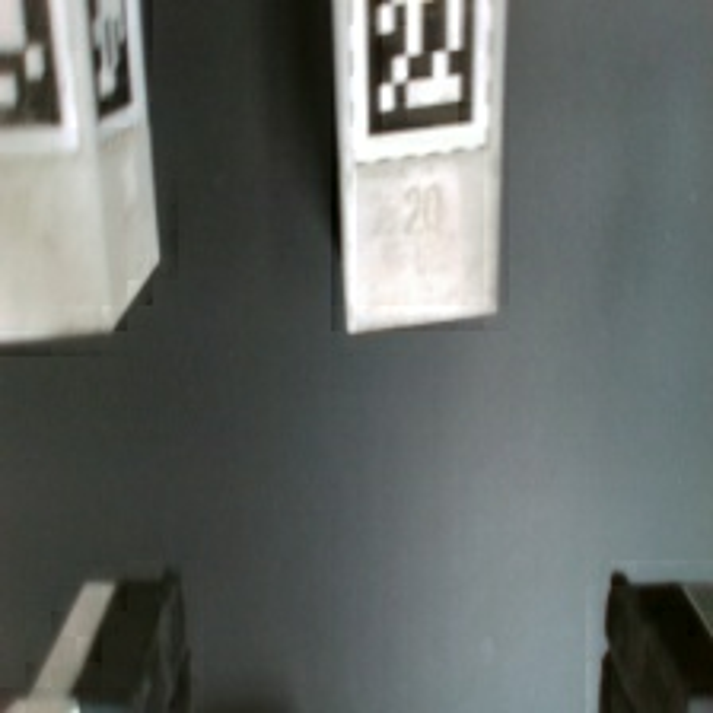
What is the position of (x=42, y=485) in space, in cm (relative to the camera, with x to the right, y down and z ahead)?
(-8.4, 2.0, 13.3)

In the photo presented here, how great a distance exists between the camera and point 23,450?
0.429 feet

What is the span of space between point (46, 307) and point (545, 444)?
0.404 feet

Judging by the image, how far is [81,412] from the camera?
0.130 metres

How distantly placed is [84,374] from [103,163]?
49 mm

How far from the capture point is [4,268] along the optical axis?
0.302 ft

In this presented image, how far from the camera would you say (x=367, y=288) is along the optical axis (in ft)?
0.325

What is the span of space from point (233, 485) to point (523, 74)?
0.096 meters

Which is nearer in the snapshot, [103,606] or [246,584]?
[103,606]

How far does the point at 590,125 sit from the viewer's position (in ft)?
0.417

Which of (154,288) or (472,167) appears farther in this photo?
(154,288)

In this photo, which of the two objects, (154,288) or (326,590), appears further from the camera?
(326,590)

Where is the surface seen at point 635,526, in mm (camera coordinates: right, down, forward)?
(82, 30, 151)

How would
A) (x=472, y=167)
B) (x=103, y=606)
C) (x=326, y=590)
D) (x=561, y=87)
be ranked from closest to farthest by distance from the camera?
(x=103, y=606), (x=472, y=167), (x=561, y=87), (x=326, y=590)

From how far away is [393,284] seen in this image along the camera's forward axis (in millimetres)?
99

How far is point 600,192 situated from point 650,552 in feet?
0.220

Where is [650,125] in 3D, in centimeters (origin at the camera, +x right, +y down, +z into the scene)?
(7.3, -3.2, 12.8)

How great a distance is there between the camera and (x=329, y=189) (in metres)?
0.125

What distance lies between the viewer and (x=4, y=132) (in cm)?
8.7

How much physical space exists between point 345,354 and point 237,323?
2.8 cm

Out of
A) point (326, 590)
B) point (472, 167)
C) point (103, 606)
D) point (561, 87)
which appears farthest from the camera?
point (326, 590)

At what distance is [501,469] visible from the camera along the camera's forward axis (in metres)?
0.144

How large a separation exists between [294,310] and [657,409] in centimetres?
10.4
